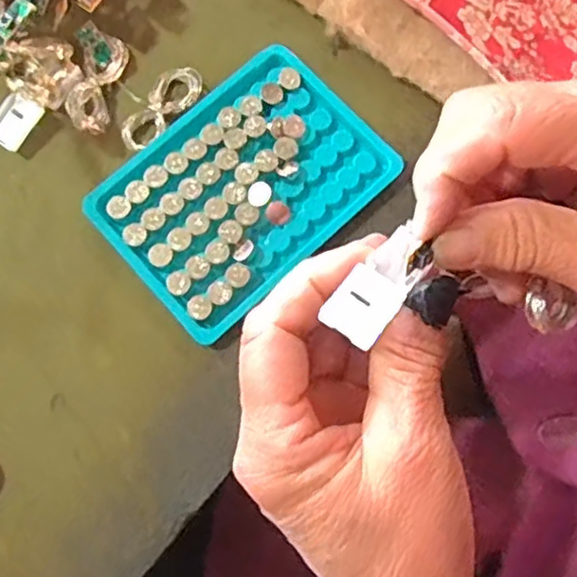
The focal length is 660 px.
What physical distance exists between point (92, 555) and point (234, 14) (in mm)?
271

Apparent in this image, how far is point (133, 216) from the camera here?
0.318 m

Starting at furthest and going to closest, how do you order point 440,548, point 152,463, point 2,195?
point 2,195 → point 152,463 → point 440,548

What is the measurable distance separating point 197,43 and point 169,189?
0.276 ft

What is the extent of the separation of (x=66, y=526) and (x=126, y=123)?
0.628 feet

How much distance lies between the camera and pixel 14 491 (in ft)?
0.990

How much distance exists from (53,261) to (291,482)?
7.01 inches

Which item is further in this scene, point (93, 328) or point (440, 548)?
point (93, 328)

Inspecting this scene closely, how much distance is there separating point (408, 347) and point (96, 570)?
0.576 feet

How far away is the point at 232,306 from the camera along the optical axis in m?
0.311

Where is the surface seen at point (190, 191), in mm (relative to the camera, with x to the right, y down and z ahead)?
(-47, -47, 319)

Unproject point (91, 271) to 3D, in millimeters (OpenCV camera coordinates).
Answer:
(-95, -9, 321)

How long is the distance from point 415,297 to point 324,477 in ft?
0.219

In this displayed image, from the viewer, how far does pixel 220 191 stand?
319mm

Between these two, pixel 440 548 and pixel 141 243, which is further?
pixel 141 243

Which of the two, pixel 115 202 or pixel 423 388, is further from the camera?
pixel 115 202

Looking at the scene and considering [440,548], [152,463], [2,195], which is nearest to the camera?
[440,548]

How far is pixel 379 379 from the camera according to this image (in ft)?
0.749

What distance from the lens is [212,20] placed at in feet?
1.128

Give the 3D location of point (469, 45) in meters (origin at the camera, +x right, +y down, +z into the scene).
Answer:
(0.090, -0.121, 0.323)

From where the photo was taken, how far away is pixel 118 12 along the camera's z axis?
0.346 m

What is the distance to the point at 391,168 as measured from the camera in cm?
32.0

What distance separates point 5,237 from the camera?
0.328 metres
